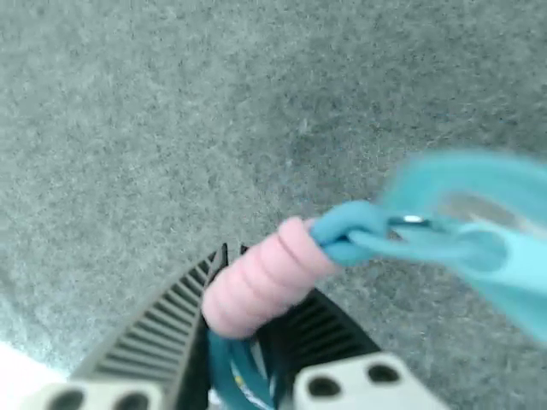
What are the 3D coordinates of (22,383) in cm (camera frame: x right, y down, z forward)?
(-17.6, 12.3, 27.0)

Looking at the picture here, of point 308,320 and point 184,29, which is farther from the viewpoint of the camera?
point 184,29

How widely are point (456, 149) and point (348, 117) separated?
7.1 centimetres

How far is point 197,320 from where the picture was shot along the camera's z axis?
0.295 ft

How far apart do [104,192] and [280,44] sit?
6.21 inches

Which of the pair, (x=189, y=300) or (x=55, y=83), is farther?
(x=55, y=83)

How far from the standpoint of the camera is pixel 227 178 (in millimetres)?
261

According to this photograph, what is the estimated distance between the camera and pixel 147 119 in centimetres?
26.8

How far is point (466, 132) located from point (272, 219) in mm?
136

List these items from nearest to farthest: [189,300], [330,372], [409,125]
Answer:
[330,372] < [189,300] < [409,125]

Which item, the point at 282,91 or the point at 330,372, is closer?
the point at 330,372

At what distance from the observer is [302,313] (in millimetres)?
94

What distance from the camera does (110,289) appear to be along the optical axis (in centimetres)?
26.5

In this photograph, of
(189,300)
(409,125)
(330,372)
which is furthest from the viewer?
(409,125)

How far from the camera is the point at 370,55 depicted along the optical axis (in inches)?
10.08

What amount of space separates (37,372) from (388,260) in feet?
0.829

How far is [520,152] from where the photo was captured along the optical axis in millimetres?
243

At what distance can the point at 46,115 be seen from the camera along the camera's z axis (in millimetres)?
276

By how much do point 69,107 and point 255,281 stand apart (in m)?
0.250

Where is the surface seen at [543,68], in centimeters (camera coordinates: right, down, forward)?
(17.1, -8.8, 24.4)

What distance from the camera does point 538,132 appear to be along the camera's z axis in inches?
9.56

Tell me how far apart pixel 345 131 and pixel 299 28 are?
0.077 meters

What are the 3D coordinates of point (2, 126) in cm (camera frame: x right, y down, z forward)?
(-19.6, -5.8, 27.9)
